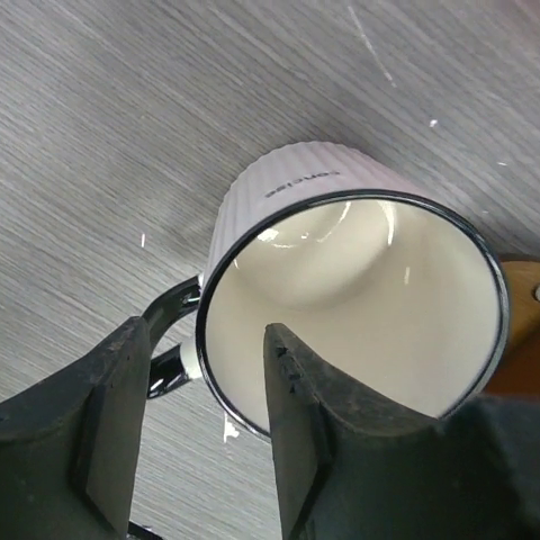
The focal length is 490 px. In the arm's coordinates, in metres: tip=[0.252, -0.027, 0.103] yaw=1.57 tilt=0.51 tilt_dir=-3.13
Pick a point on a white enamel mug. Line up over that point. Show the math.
White enamel mug: pixel (347, 261)
Where the gripper would land: (204, 331)
Error right in the image: about 0.062 m
Error up in the image: about -0.002 m
Image right, in the arm's axes = (cos(yaw), sin(yaw)) = (cos(1.57), sin(1.57)) = (0.001, 1.000)
Image up, in the arm's axes = (-sin(yaw), cos(yaw)) = (-1.000, 0.001)
Move = error right * image right + error up * image up = 0.062 * (0.001, 1.000) + (-0.002) * (-1.000, 0.001) = (0.002, 0.062) m
New position = tip + move = (0.252, -0.027) + (0.002, 0.062) = (0.254, 0.035) m
Length of the move = sqrt(0.002^2 + 0.062^2) = 0.062 m
Lined up to begin with (within 0.02 m)? 0.062 >= 0.02, so no
